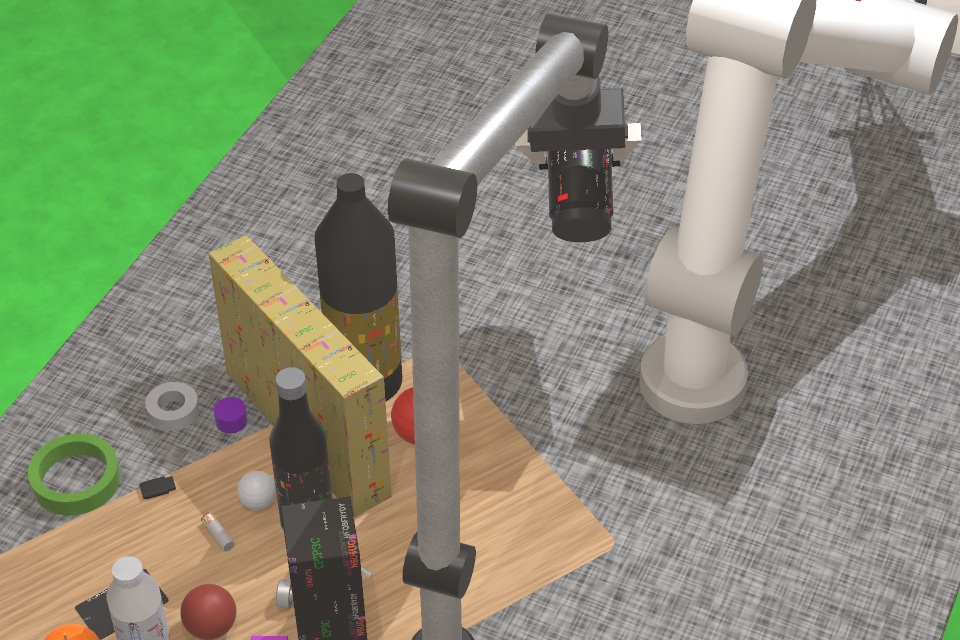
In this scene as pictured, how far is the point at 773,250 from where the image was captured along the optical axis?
234.6cm

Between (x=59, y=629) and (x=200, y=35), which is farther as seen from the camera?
(x=200, y=35)

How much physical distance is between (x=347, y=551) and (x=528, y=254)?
2.234 feet

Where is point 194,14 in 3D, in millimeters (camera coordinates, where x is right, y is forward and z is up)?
(-619, 4013, 663)

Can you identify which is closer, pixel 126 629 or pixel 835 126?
pixel 126 629

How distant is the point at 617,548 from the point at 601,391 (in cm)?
23.1

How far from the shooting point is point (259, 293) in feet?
6.610

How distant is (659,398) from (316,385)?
0.418m

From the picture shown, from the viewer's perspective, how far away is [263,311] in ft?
6.549

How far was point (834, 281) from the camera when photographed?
90.78 inches

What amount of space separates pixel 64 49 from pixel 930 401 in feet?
7.731

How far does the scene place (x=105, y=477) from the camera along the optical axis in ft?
6.767

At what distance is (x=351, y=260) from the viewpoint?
6.555 feet

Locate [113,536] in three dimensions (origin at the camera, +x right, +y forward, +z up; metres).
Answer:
(-0.403, 2.035, -0.238)

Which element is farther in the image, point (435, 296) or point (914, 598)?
point (914, 598)

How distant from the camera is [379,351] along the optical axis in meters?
2.106

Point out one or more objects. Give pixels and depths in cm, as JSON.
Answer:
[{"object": "battery", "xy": [217, 531], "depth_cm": 202.1}, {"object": "box", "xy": [313, 346], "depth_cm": 195.9}]

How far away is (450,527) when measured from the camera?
1.725 metres
